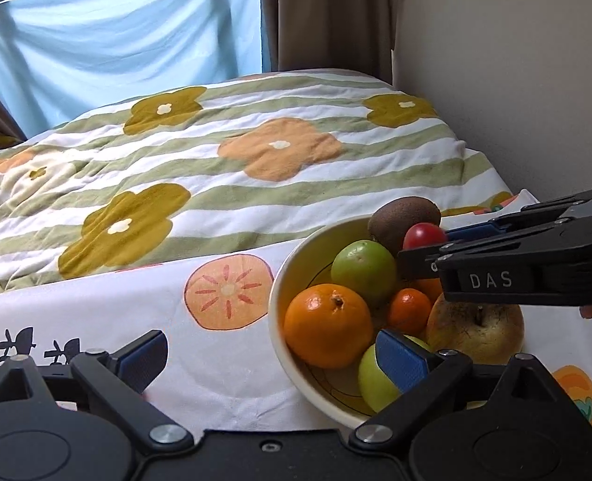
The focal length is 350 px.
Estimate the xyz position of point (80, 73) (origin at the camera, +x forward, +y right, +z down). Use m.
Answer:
(1.164, -0.908, -0.739)

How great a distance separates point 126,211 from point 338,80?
0.83 metres

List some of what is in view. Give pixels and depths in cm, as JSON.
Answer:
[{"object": "cream bowl", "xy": [292, 267], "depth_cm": 27.9}, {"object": "white fruit-print cloth", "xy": [90, 314], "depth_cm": 28.5}, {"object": "blue sheet", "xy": [114, 38], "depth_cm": 112.8}, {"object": "small mandarin", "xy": [408, 310], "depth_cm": 23.5}, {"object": "kiwi", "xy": [404, 217], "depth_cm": 27.7}, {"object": "wall", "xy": [535, 71], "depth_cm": 65.3}]

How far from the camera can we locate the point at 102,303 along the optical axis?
29.3cm

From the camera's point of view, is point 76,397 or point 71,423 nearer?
point 71,423

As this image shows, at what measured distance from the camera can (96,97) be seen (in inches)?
49.56

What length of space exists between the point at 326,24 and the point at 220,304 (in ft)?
4.28

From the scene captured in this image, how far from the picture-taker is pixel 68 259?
59.1cm

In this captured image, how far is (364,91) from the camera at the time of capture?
1.06 meters

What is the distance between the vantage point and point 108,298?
0.30 metres

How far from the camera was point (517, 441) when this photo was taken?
51 mm

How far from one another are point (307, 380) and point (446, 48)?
1.16m

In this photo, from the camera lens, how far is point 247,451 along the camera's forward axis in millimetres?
56

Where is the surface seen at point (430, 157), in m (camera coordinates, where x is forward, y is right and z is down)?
(0.741, 0.310, -0.190)

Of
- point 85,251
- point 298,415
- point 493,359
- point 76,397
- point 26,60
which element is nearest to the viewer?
point 76,397

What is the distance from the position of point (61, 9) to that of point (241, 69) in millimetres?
868

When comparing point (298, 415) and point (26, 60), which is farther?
point (26, 60)

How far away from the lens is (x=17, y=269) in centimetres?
57.8
